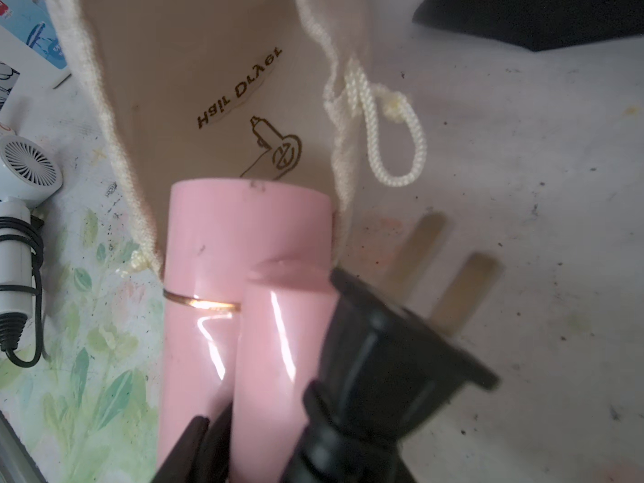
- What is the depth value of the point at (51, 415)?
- 0.239 metres
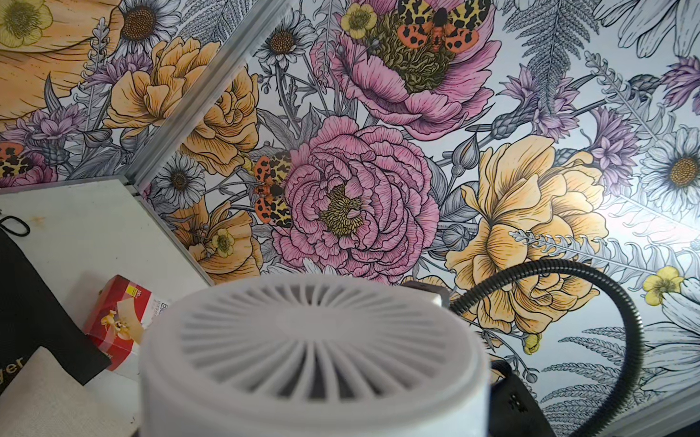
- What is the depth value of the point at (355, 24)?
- 0.621 metres
